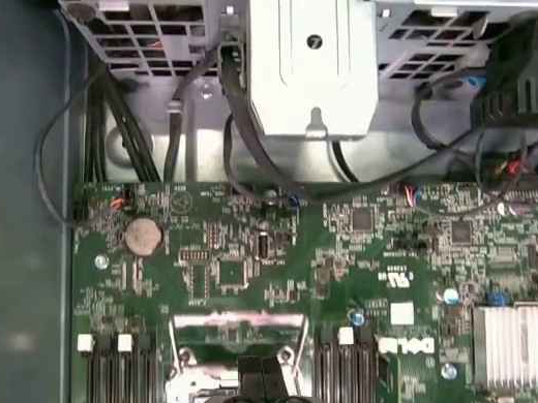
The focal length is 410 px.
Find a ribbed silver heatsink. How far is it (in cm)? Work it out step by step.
Position in the image: (519, 350)
Edge pixels: (517, 307), (520, 387)
Span in pixels = √((520 - 517)² + (387 - 307)²) = 80 px
Real span ≈ 4.4 cm
Distance from the camera = focal length × real span / span in pixels = 410 × 4.4 / 80 = 22.6 cm
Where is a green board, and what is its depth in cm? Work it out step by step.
Position in the image: (232, 276)
Edge pixels: (72, 310), (472, 315)
Span in pixels = √((472 - 72)² + (315 - 310)²) = 400 px
Real span ≈ 22.5 cm
Distance from the camera = focal length × real span / span in pixels = 410 × 22.5 / 400 = 23.1 cm
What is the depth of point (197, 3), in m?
0.160
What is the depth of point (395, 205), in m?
0.235
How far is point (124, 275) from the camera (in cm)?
22.8
